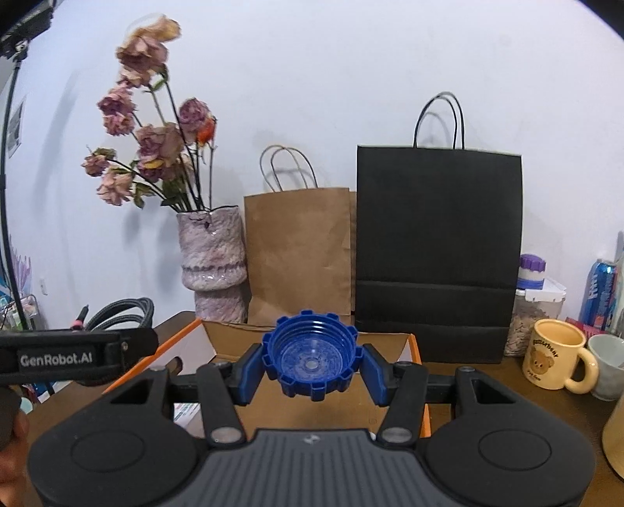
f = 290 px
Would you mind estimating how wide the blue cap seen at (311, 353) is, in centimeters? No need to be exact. 5
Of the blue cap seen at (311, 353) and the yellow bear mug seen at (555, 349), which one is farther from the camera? yellow bear mug
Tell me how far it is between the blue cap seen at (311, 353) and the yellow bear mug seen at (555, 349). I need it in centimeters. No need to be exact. 37
